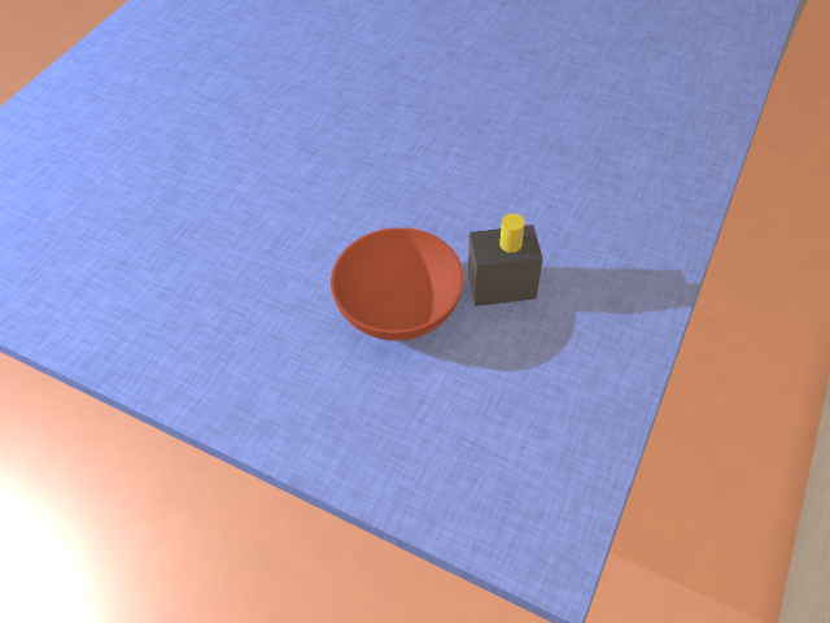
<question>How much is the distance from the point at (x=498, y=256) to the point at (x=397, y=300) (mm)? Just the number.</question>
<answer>125</answer>
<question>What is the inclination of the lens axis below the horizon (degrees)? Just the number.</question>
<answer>55</answer>
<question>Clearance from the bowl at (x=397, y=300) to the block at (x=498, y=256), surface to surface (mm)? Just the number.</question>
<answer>12</answer>
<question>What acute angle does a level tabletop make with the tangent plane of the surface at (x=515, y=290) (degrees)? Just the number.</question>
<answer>90</answer>
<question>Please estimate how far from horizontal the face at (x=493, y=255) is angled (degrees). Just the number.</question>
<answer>0</answer>
